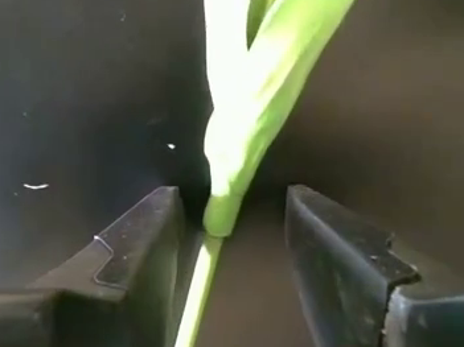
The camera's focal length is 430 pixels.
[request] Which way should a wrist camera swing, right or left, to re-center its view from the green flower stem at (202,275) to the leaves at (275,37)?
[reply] right
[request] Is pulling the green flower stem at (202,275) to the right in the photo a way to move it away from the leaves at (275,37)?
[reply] no
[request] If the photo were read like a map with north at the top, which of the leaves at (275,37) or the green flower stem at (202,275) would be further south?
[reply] the green flower stem
